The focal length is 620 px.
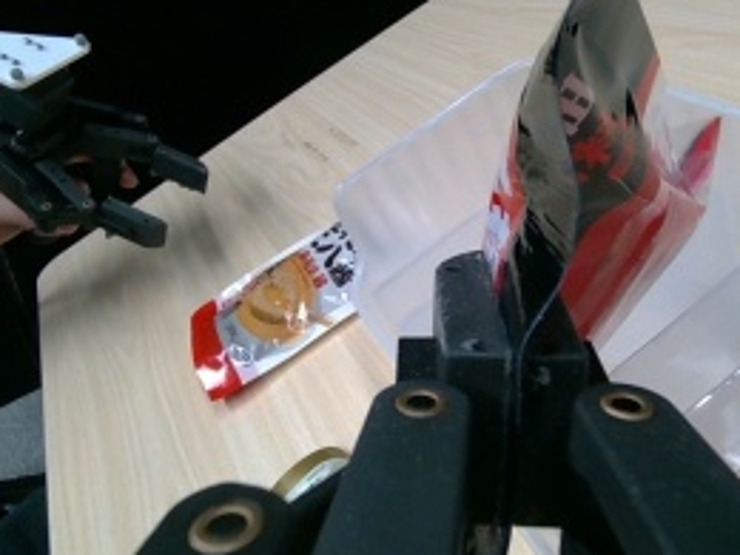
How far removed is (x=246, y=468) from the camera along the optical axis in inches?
12.60

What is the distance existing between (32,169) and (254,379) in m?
0.198

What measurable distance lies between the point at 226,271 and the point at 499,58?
0.274 m

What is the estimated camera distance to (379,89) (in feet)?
1.794

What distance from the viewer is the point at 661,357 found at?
0.201 m

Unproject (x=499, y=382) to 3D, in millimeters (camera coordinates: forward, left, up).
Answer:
(78, -17, -13)

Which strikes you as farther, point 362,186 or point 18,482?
point 18,482

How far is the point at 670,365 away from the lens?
8.13 inches

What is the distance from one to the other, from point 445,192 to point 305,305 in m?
0.110

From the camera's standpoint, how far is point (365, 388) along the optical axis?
1.043 feet

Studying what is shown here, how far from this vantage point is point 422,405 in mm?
72

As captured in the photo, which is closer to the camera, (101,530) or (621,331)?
(621,331)

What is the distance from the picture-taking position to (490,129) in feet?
0.984

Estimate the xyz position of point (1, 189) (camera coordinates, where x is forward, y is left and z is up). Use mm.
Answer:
(408, 230, 56)

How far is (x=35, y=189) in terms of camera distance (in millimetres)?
393

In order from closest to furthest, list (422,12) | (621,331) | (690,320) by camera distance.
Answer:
(690,320) < (621,331) < (422,12)

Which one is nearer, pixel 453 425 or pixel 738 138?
pixel 453 425

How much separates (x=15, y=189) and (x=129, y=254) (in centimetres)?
15.4

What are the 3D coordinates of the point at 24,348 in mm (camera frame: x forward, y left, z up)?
(1366, 718, -148)

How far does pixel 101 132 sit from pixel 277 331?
20.4 centimetres

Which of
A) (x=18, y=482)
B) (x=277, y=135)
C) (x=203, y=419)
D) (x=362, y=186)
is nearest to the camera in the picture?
(x=362, y=186)

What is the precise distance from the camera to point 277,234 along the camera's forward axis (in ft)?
1.500

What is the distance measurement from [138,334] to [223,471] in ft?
0.540
